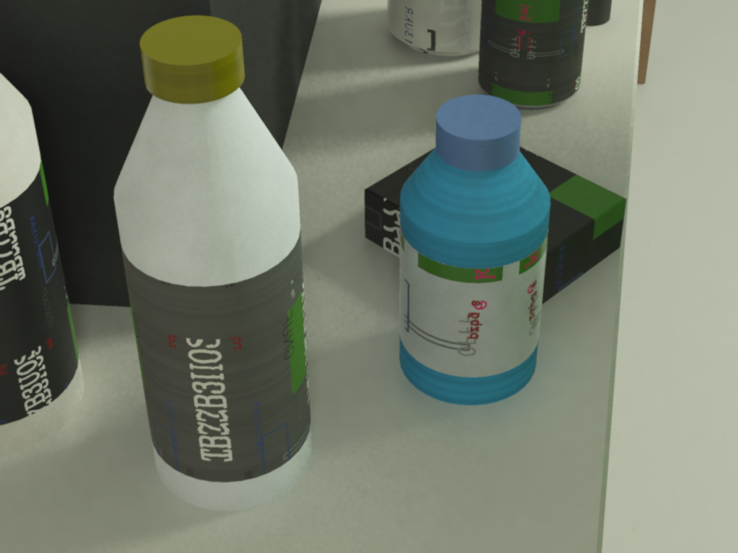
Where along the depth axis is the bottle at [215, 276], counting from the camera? Looks like 16.7 in.
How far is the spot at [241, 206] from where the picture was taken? About 16.3 in from the camera.
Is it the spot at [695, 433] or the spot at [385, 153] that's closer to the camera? I'd say the spot at [385, 153].
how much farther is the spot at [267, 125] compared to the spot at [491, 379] The spot at [267, 125] sits 4.0 in further back.
